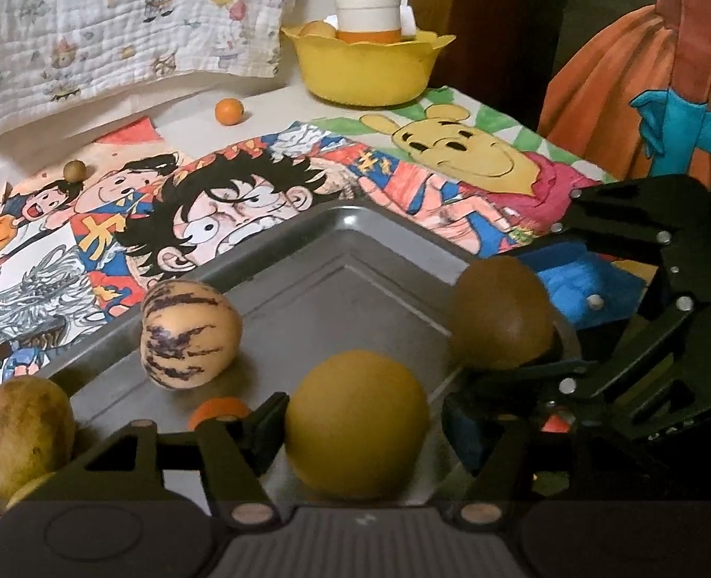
[request] The point at <641, 292> and the patterned cloth at <111, 20>: which of them is farther from the lens?
[reply] The patterned cloth at <111, 20>
[request] Point to a yellow bowl.
[reply] <366, 67>
[request] Locate a small brown fruit and estimate the distance from the camera (cm).
[reply] <74, 170>, 32.0 cm
